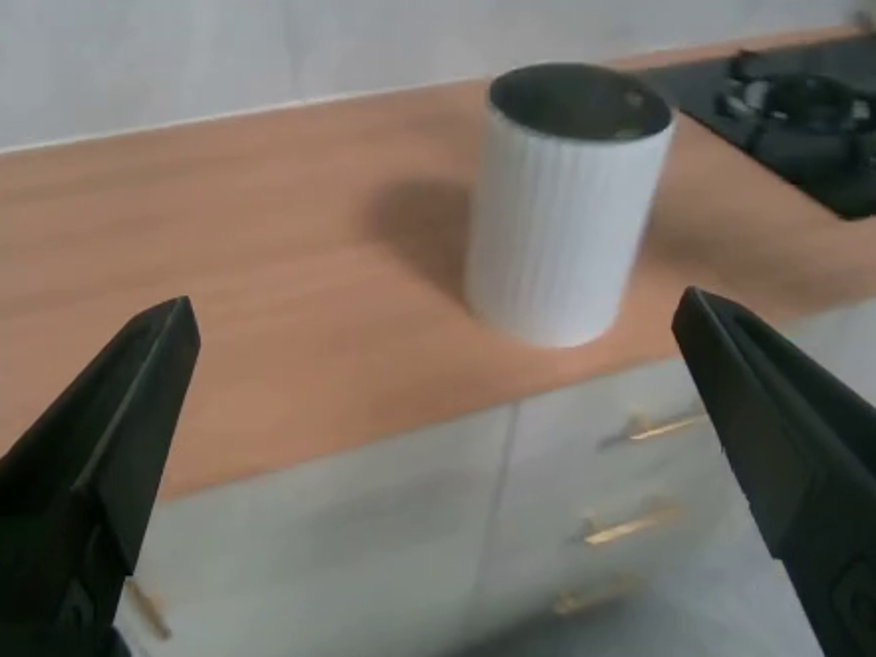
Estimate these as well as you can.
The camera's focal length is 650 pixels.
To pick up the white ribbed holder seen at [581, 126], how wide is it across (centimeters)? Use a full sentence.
The real-world width of the white ribbed holder seen at [581, 126] is close to 13.9 cm.

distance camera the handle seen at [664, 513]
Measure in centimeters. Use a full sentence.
The camera's distance to the handle seen at [664, 513] comes out to 95.2 cm.

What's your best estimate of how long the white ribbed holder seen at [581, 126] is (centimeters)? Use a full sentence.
At its longest, the white ribbed holder seen at [581, 126] measures roughly 24.5 cm.

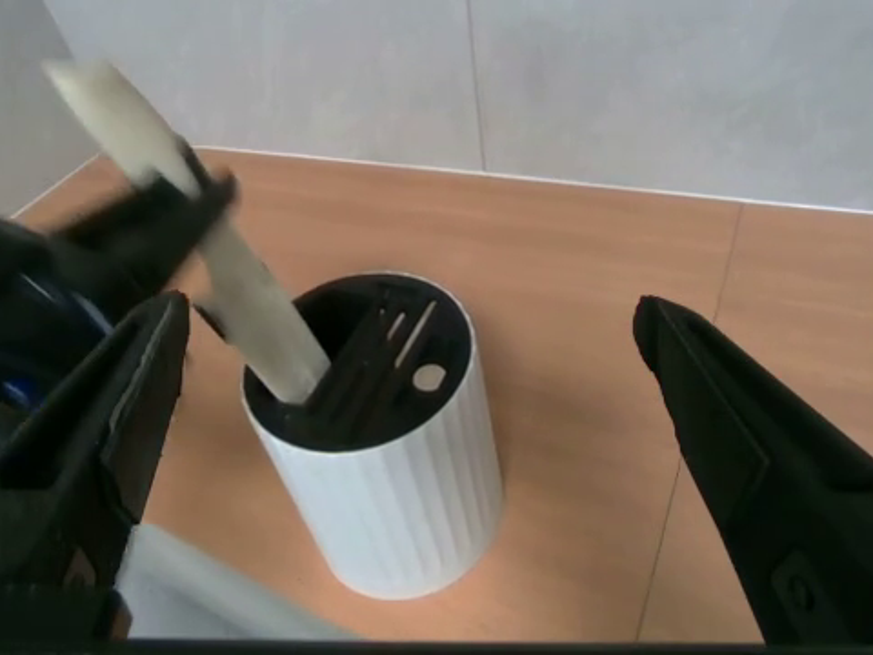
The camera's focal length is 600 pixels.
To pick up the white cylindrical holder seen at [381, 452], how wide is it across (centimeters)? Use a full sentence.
The real-world width of the white cylindrical holder seen at [381, 452] is close to 13.7 cm.

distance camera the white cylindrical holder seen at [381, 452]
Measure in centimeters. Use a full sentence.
The camera's distance to the white cylindrical holder seen at [381, 452] comes out to 32.7 cm.

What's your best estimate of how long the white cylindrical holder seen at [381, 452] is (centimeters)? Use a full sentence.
At its longest, the white cylindrical holder seen at [381, 452] measures roughly 24.1 cm.

